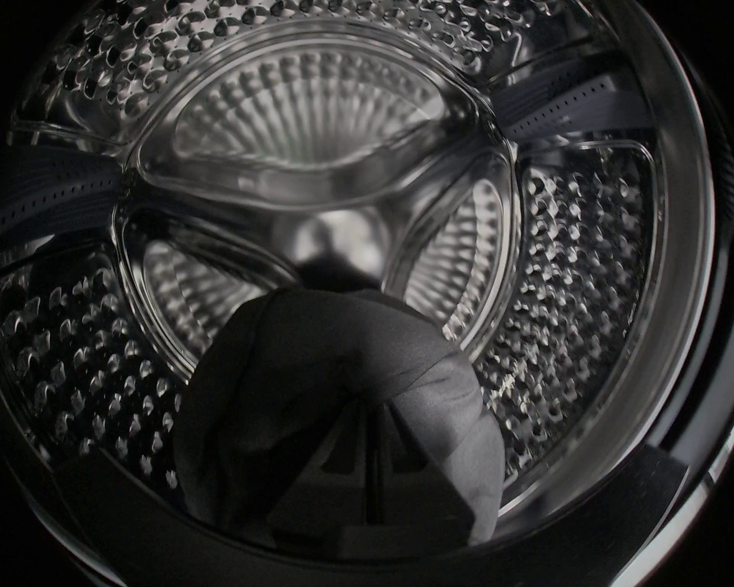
Query: For this image, determine the depth of pixel (226, 241). Round it.
Result: approximately 15cm
Query: What's the depth of pixel (500, 201) in this frame? Round it.
Result: approximately 22cm
Query: Has pixel (205, 252) got more than 10cm of space between it and the camera? Reply YES or NO.
Result: YES
Query: Estimate how far from the lens pixel (458, 123) is. Round it.
Result: approximately 17cm
Query: If I'm looking through this camera, how far away is pixel (440, 155)? Round it.
Result: approximately 16cm
Query: Please report the distance between the lens and pixel (289, 225). Round it.
Result: approximately 15cm
